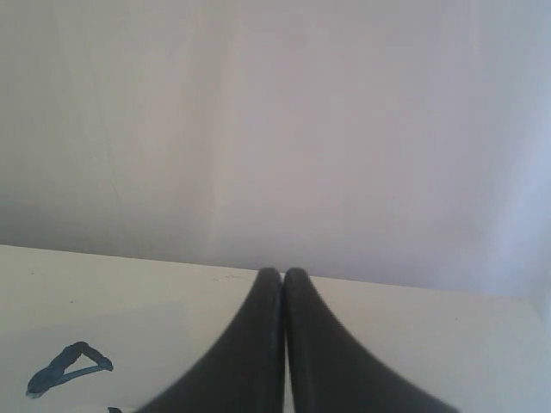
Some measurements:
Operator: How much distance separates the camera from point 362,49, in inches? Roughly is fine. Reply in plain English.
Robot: Measured from the camera, point 362,49 is 25 inches away.
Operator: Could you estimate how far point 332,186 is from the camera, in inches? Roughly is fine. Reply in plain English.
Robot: As far as I can tell, point 332,186 is 29 inches from the camera.
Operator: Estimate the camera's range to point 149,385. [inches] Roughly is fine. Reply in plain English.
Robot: As far as I can tell, point 149,385 is 21 inches from the camera.
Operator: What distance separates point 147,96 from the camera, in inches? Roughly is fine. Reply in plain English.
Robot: The distance between the lens and point 147,96 is 30 inches.
